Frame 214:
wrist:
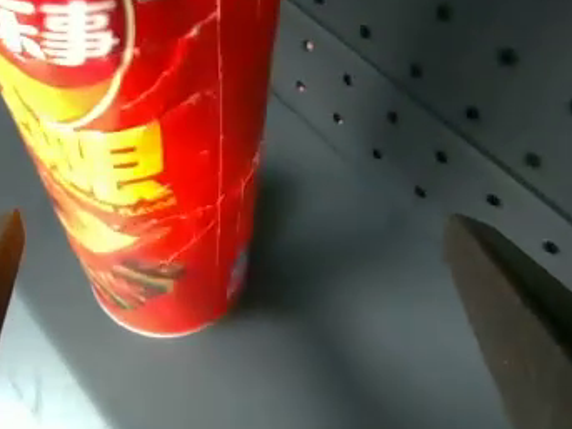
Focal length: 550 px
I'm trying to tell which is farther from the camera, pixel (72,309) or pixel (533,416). pixel (72,309)
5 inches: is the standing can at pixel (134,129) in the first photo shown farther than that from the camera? no
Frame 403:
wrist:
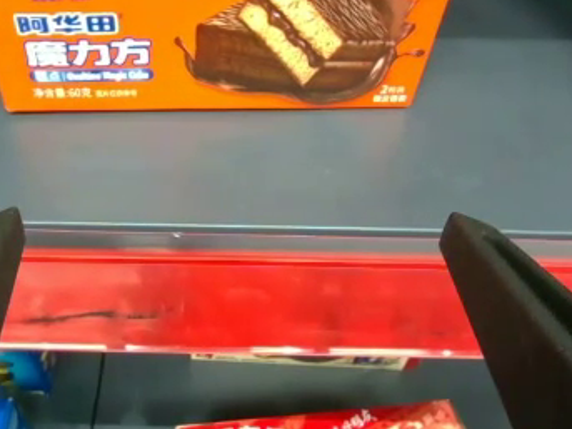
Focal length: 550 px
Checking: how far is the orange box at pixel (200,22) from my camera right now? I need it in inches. 8.2 inches
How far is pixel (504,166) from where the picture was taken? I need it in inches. 9.1 inches
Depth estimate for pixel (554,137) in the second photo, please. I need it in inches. 9.7 inches
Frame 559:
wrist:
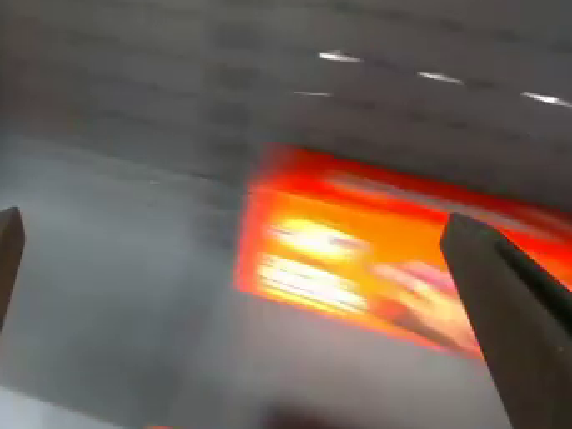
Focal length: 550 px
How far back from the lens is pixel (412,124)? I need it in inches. 13.3 inches
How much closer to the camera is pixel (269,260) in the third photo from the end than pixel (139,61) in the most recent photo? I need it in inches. 3.3 inches
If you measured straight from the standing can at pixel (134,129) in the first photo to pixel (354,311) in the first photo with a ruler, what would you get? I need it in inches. 6.1 inches
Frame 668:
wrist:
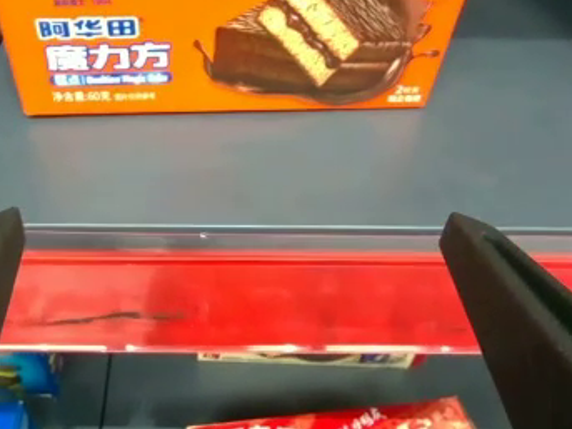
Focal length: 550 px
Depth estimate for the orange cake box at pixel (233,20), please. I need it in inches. 8.3 inches
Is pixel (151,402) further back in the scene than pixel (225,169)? yes
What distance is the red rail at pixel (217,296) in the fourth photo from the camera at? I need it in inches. 7.7 inches
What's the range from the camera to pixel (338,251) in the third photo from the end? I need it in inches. 7.7 inches
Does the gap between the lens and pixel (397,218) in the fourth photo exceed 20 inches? no
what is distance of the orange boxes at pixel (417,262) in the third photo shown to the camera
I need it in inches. 13.9 inches
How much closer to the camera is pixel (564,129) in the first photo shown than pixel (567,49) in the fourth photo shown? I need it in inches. 4.3 inches
